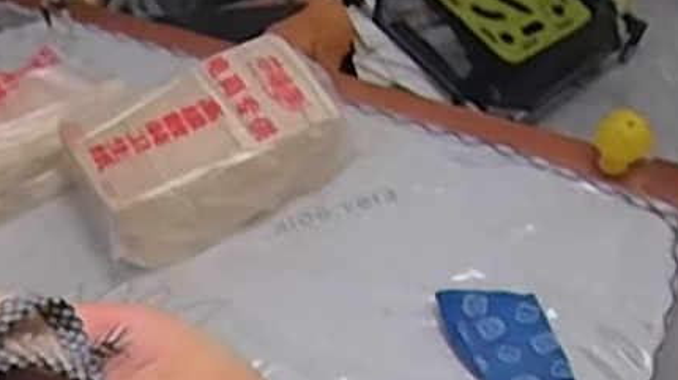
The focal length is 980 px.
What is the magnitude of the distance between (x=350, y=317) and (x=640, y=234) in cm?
44.2

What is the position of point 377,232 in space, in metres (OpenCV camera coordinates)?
(0.058, 0.064, 1.471)

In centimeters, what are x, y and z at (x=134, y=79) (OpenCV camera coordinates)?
(-37.6, -20.4, 183.7)

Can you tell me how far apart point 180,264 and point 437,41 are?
1.106m

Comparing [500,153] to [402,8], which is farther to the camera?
[402,8]

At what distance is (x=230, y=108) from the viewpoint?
1.475 metres

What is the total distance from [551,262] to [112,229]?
621 millimetres

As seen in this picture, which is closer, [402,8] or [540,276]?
[540,276]

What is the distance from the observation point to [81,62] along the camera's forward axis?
1.836 meters

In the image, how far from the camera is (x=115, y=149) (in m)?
1.434

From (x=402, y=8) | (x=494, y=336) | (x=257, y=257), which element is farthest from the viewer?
(x=402, y=8)

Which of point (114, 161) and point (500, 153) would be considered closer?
point (114, 161)

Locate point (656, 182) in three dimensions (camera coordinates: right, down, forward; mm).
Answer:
(506, -13, 1534)

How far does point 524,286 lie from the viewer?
4.551 ft

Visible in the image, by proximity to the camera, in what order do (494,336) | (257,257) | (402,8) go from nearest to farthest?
(494,336), (257,257), (402,8)

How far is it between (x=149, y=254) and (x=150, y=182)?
0.383 ft

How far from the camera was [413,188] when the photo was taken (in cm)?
150.8

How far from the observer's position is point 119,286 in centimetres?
140.4

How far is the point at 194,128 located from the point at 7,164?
0.289 meters

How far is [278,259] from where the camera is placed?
1.454 m

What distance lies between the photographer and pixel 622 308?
131.3 centimetres

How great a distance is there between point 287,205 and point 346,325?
0.259 meters

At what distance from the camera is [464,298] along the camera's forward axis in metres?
1.348
